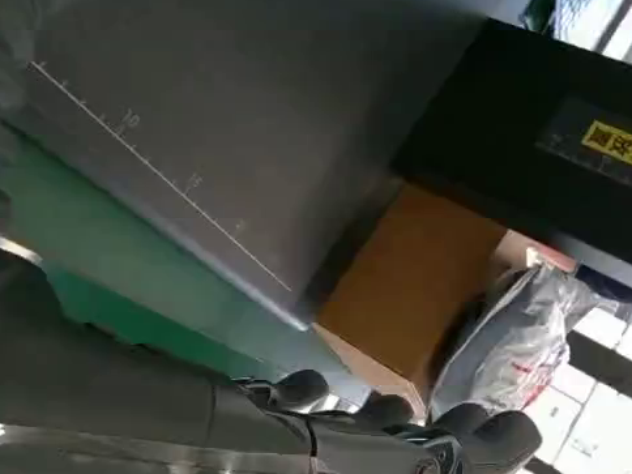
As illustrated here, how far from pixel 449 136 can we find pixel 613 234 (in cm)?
14.4

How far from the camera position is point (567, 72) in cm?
42.1

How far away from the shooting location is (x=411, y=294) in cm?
45.9

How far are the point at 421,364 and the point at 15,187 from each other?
12.27 inches

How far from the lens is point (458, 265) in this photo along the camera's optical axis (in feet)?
1.51

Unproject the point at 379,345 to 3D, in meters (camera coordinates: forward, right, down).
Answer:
(0.457, 0.053, 0.089)

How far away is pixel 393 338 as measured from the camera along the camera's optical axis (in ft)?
1.49

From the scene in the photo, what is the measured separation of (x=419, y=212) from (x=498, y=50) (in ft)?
0.48

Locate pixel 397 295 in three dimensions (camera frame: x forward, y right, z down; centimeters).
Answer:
(46.1, 6.8, 4.9)

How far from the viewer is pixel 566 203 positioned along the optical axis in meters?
0.38

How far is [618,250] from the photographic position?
14.04 inches

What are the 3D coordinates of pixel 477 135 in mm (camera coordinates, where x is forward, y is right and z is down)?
(427, 125, -79)

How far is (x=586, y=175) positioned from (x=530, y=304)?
10.5cm

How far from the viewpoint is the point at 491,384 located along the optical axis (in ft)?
1.40

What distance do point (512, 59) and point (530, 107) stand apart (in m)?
0.05

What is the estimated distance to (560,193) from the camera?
0.39 m

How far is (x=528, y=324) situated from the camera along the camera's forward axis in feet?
1.36
